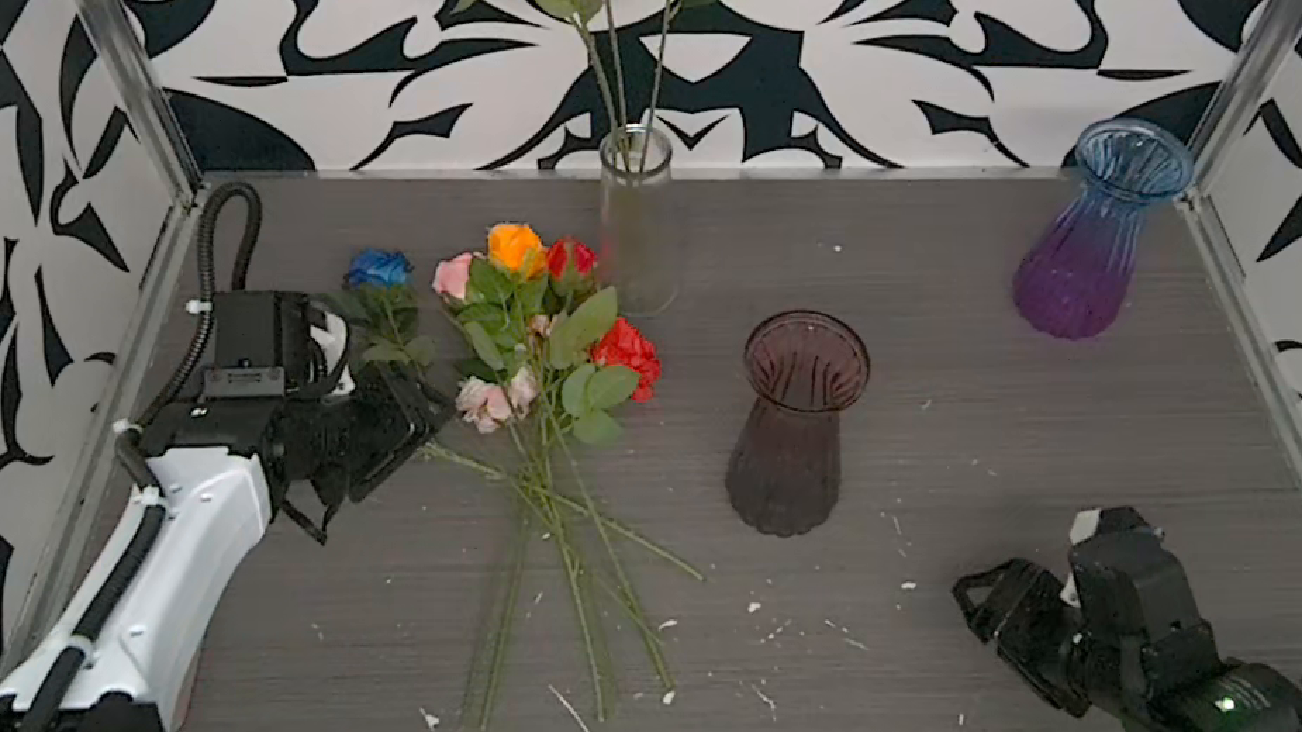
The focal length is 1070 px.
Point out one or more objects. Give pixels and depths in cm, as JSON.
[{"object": "blue purple glass vase", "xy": [1125, 166], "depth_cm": 101.1}]
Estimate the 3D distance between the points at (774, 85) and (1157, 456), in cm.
54.6
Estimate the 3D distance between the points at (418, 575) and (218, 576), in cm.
38.9
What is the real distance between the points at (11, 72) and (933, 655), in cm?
96.2
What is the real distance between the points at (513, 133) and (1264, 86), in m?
0.834
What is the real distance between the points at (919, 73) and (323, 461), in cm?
78.2
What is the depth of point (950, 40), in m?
1.163
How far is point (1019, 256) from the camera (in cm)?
111.5
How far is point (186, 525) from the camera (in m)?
0.536
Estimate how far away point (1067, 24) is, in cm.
114.3
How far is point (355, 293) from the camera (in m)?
1.081
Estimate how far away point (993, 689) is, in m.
0.868
